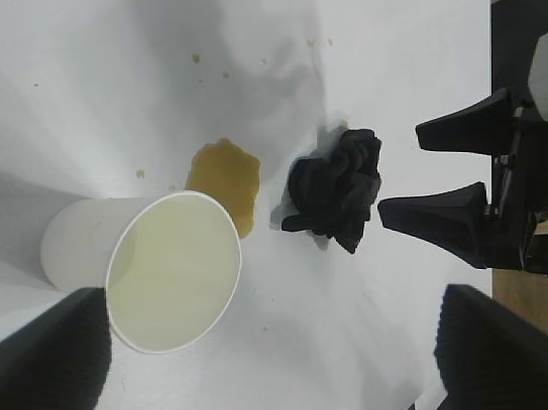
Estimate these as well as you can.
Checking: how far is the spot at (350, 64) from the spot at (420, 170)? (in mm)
169
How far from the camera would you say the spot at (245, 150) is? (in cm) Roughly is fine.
35
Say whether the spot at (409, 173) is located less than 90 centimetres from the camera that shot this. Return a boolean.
true
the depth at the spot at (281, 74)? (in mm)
376
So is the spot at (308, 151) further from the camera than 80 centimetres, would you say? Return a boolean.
false
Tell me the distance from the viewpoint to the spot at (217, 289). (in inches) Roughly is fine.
10
